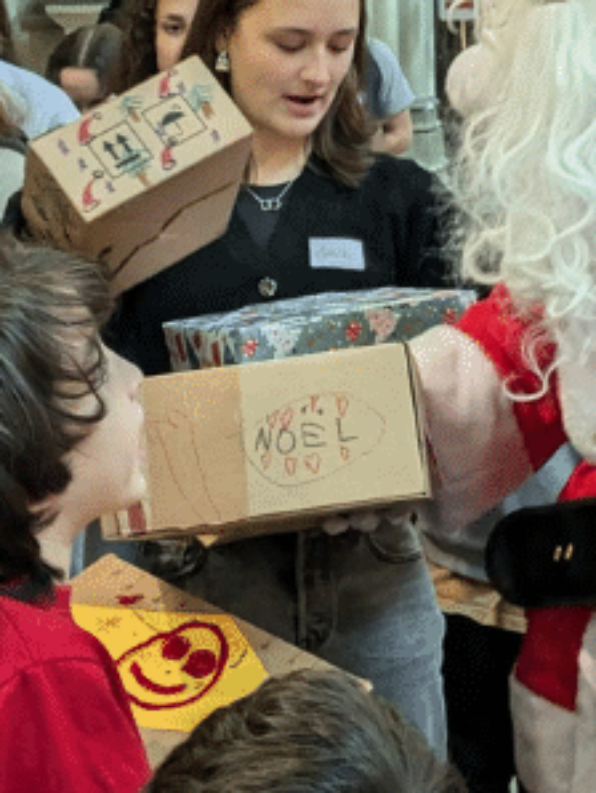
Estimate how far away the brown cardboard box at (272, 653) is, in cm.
184.5
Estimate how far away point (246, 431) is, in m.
1.83
